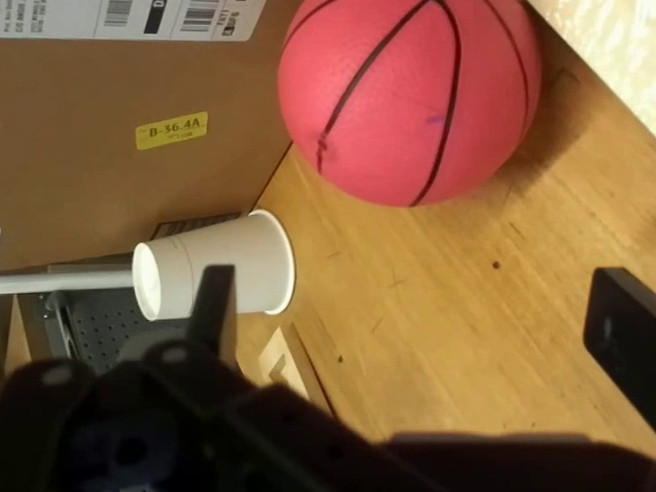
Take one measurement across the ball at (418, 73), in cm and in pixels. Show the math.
True size ≈ 11.2 cm
Endpoints: (279, 92), (540, 57)
Apparent size = √((540 - 279)² + (92 - 57)²) = 263 px
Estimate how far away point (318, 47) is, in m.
0.273
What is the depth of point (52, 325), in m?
1.187
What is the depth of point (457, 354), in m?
0.381
